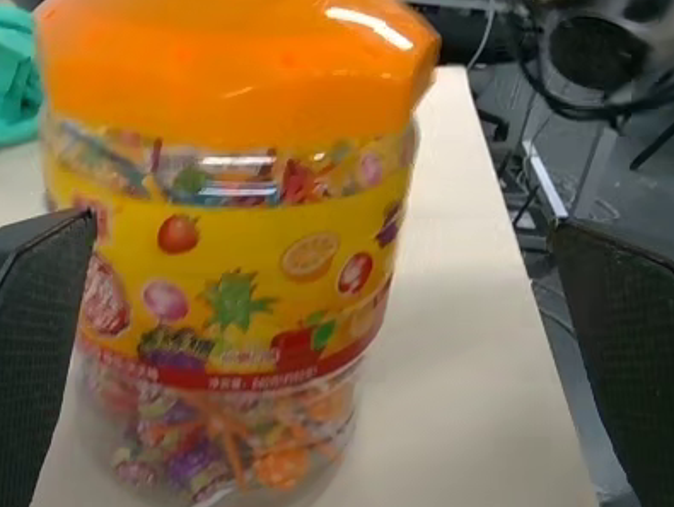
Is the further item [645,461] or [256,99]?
[256,99]

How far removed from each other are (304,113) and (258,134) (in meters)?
0.01

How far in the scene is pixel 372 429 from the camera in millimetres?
303

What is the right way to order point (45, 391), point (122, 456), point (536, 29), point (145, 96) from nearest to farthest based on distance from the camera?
1. point (45, 391)
2. point (145, 96)
3. point (122, 456)
4. point (536, 29)

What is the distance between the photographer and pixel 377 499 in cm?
27.6

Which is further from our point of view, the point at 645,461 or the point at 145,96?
the point at 145,96

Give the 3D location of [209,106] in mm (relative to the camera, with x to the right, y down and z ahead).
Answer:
(-30, -35, 154)

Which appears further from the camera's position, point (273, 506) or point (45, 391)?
point (273, 506)

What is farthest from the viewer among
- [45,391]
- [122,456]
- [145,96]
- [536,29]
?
[536,29]

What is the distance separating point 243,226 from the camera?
0.17 meters

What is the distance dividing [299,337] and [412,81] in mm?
80

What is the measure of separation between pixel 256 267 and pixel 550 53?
0.31 meters

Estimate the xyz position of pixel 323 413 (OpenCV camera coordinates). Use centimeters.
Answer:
(-0.5, 5.5, 23.7)

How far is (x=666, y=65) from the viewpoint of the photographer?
394 millimetres

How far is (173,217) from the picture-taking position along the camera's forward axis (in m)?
0.17

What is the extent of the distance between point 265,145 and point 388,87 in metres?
0.04

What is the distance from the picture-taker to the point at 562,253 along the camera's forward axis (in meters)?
0.11

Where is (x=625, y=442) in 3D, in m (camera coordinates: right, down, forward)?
(0.034, 0.023, 0.085)

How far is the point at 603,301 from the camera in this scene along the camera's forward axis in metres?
0.09

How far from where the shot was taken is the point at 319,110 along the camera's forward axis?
0.16 m

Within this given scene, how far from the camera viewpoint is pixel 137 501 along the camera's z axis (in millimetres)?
258

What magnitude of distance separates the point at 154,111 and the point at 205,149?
15 millimetres

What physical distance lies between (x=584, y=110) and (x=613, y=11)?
6.9 cm
